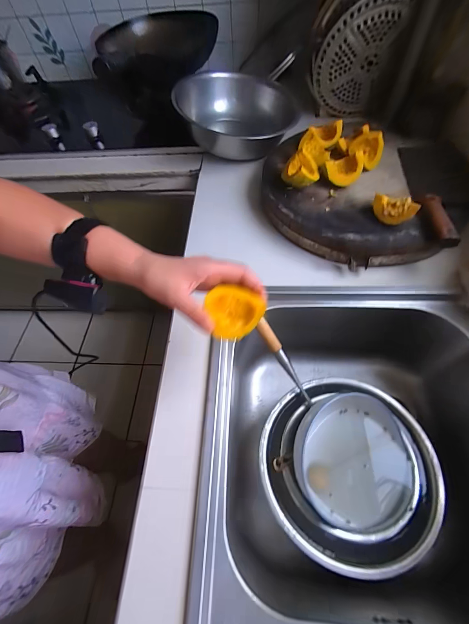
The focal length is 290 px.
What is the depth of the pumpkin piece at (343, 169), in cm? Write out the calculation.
Opposite edges: (323, 168), (363, 168)
Actual size ≈ 7.6 cm
Size in the image = 363 − 323 = 40 px
Depth = focal length × actual size / size in the image = 290 × 7.6 / 40 = 55.1 cm
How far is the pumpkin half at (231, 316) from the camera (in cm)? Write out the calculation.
Opposite edges: (203, 306), (266, 306)
Actual size ≈ 6.9 cm
Size in the image = 266 − 203 = 63 px
Depth = focal length × actual size / size in the image = 290 × 6.9 / 63 = 31.8 cm
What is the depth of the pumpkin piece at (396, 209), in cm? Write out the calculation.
Opposite edges: (372, 203), (420, 208)
Actual size ≈ 8.0 cm
Size in the image = √((420 − 372)² + (208 − 203)²) = 48 px
Depth = focal length × actual size / size in the image = 290 × 8.0 / 48 = 48.3 cm
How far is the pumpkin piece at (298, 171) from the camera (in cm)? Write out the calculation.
Opposite edges: (281, 174), (319, 174)
Actual size ≈ 7.1 cm
Size in the image = 319 − 281 = 38 px
Depth = focal length × actual size / size in the image = 290 × 7.1 / 38 = 54.2 cm
